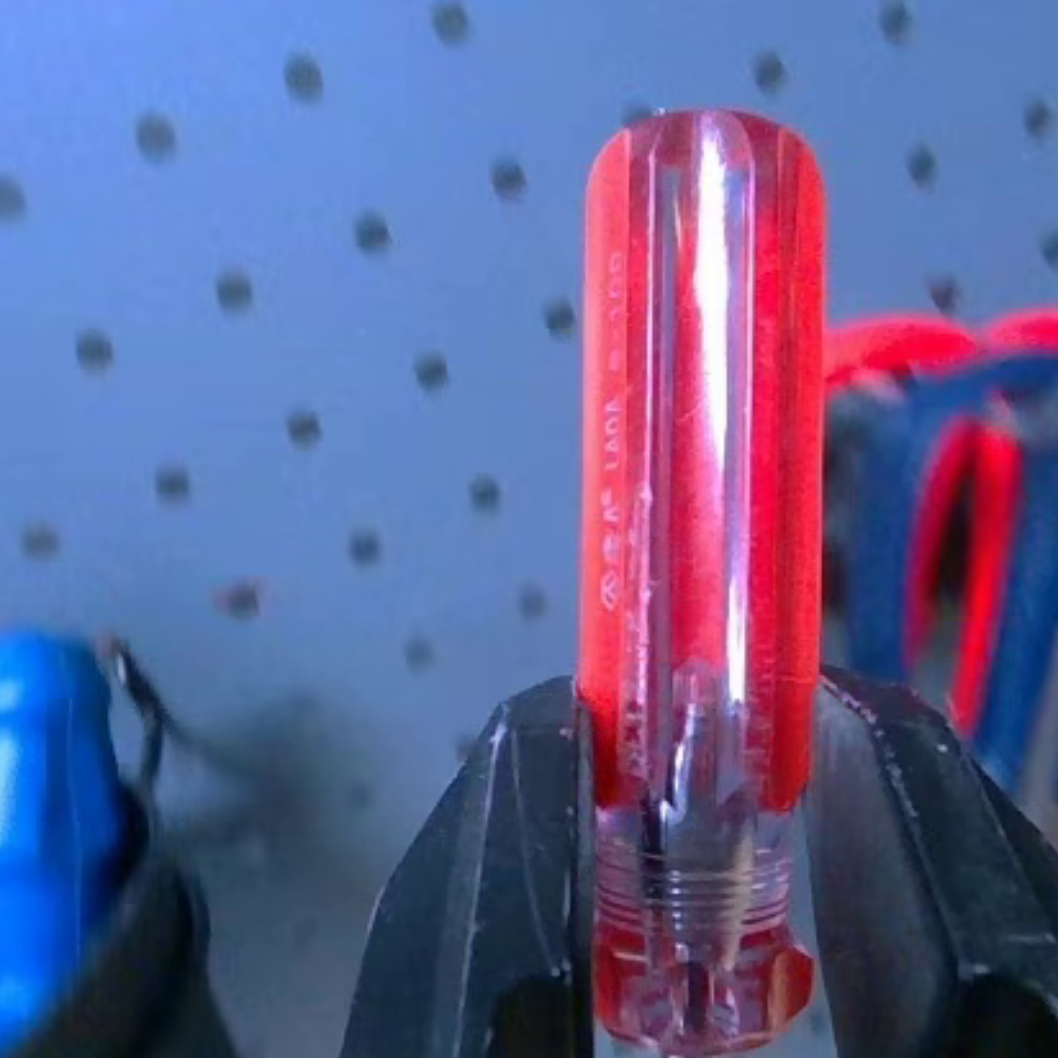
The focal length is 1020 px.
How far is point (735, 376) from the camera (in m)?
0.090
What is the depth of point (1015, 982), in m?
0.063
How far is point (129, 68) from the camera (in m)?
0.150
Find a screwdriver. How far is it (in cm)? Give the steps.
Location: (699, 630)
Edge pixels: (579, 657), (817, 661)
Apparent span = √((817 - 579)² + (661 - 657)²) = 238 px
Physical span ≈ 2.3 cm
Depth = focal length × physical span / apparent span = 1020 × 2.3 / 238 = 9.9 cm
